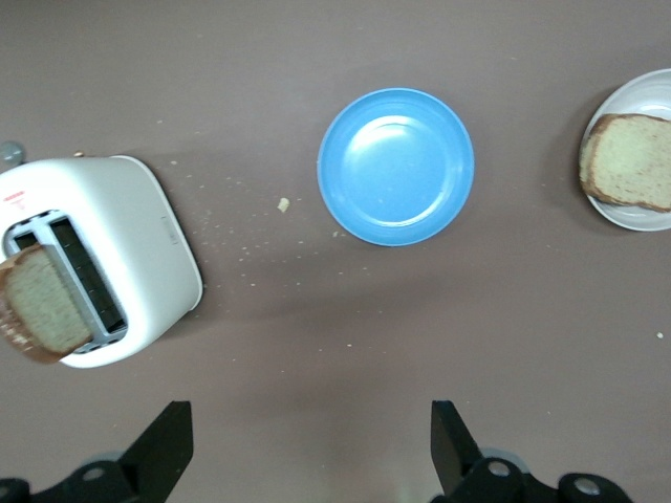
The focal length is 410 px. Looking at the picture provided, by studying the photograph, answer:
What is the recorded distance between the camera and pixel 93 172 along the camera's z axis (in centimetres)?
42.6

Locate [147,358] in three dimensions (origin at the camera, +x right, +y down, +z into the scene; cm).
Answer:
(-29.1, 15.6, 61.3)

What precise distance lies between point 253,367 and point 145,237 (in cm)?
25.8

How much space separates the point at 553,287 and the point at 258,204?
0.429 metres

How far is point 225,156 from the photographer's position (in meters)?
0.541

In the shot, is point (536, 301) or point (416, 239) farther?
point (536, 301)

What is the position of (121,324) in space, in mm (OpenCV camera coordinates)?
(-241, 75, 446)

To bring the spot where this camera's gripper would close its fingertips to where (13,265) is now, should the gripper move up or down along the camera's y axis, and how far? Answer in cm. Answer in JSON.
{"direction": "up", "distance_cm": 5.3}

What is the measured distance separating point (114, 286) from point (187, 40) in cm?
32.0

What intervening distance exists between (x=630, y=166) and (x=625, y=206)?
6.0 centimetres

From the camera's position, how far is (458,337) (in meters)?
0.593

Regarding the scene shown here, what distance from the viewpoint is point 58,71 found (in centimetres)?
52.0

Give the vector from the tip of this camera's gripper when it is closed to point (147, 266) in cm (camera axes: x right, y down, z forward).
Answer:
(-20.2, -5.1, 28.4)

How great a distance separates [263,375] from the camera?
0.615 meters

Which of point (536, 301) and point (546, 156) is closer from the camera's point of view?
point (546, 156)

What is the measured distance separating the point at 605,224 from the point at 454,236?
0.206 meters

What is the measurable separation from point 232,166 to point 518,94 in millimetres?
383

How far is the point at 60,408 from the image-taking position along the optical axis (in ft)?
2.090

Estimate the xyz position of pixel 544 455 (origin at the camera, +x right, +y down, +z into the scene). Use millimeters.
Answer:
(325, 315, 636)

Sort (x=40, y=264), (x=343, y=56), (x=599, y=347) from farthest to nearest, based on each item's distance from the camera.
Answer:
1. (x=599, y=347)
2. (x=343, y=56)
3. (x=40, y=264)

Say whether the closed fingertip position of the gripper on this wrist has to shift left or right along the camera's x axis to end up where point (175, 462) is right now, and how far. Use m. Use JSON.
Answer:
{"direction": "left", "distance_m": 0.044}

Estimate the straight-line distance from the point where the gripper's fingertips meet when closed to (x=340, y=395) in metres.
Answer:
0.480

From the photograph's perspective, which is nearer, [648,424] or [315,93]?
[315,93]

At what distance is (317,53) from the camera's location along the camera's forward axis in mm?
509

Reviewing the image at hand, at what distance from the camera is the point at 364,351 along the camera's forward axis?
60.2cm

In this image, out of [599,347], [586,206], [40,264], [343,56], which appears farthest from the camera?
[599,347]

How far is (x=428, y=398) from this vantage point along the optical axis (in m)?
0.617
